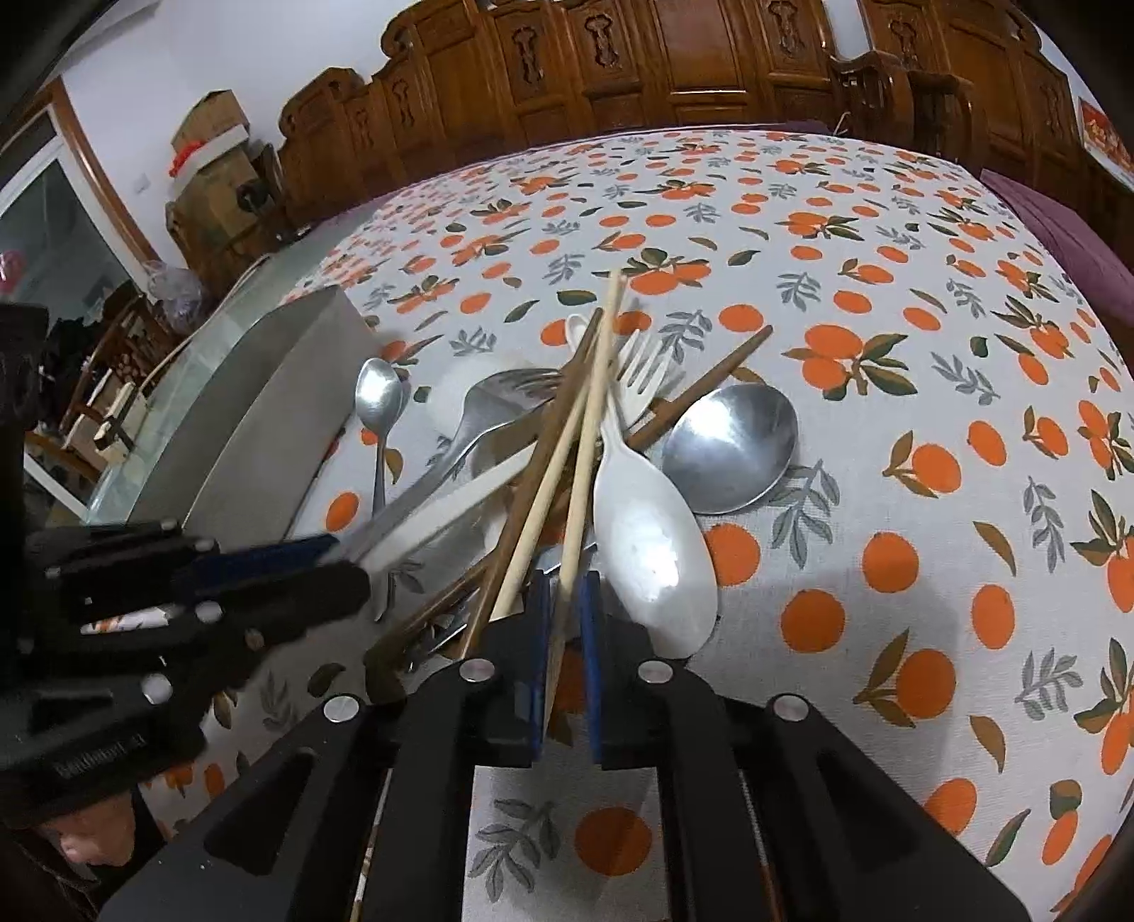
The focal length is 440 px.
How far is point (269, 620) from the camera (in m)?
0.087
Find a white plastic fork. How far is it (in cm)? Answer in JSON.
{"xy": [642, 376], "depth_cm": 16.7}
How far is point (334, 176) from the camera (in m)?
1.262
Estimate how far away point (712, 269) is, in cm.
20.8
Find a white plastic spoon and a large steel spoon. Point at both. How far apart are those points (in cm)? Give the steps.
White plastic spoon: at (649, 540), depth: about 12.1 cm
Large steel spoon: at (734, 447), depth: about 12.1 cm
Gap across the image: about 3.7 cm
Depth gap = 12.1 - 12.1 = 0.0 cm
Straight-line distance = sqrt(gap across the image^2 + depth gap^2) = sqrt(3.7^2 + 0.0^2) = 3.7 cm
